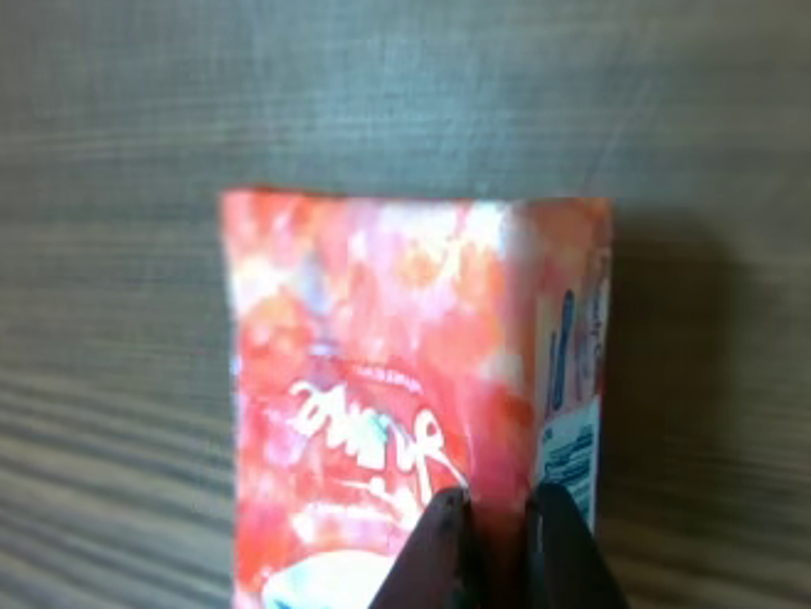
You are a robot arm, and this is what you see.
Input: Based on the hand-eye camera, up or down to aim at the packet at [420, 306]?
Output: up
Input: Are the gripper fingertips closer than 0.03 m to the barcode at [568, 464]? True or false?
Output: true
Input: how far in front of the tool tip is the packet at [420, 306], along the approach
Output: 0.014 m
